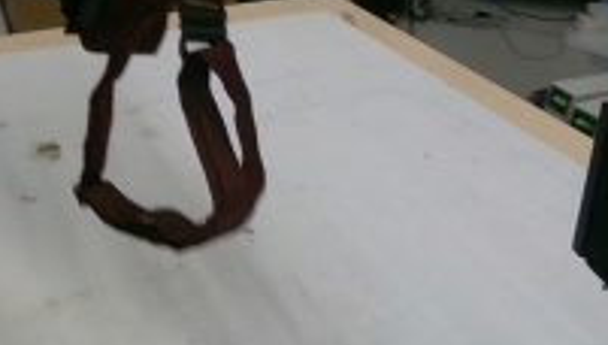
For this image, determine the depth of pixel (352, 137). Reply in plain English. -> About 49.4 centimeters from the camera.
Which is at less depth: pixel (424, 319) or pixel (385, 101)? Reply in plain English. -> Looks like pixel (424, 319).
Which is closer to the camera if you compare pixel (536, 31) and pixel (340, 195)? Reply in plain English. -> pixel (340, 195)
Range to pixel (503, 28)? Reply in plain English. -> 268.1 centimeters, roughly.
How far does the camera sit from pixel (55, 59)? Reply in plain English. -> Pixel (55, 59) sits about 55.8 centimeters away.
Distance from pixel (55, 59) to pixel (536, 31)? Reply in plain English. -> The distance is about 244.5 centimeters.
